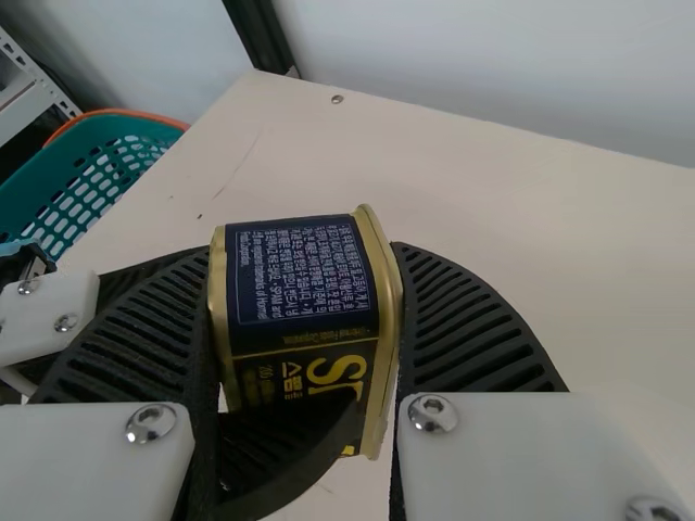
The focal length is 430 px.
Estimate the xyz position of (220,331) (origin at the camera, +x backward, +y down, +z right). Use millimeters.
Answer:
(-96, 16, -29)

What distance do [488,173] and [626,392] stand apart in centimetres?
20.7

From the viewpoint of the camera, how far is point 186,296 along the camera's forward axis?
0.099 m

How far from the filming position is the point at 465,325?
91mm

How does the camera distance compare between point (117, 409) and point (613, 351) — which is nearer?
point (117, 409)

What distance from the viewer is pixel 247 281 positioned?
0.103 m

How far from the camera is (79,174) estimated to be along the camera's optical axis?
819 mm

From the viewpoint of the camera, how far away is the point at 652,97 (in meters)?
0.350

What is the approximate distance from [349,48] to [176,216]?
28.6 cm

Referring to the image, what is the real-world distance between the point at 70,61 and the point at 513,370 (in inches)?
61.03

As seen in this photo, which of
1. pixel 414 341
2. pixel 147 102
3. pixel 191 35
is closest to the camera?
pixel 414 341

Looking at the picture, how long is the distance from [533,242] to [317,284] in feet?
0.925

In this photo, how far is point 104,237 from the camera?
1.581 ft

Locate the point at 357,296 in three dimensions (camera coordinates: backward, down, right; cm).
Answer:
(-10.2, 0.9, 0.2)

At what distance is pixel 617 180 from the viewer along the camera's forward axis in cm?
34.7

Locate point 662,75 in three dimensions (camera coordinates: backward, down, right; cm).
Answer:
(-33.5, -14.6, 25.0)

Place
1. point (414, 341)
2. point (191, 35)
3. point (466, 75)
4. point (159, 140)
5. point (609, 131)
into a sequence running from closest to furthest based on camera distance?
point (414, 341) < point (609, 131) < point (466, 75) < point (191, 35) < point (159, 140)

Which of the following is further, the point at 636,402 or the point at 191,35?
the point at 191,35

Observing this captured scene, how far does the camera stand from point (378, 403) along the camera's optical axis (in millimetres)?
118

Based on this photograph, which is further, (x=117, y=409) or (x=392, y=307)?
(x=392, y=307)

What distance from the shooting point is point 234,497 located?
0.356ft

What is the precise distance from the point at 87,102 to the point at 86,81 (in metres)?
0.215

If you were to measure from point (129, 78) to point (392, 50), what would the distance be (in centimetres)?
84.8
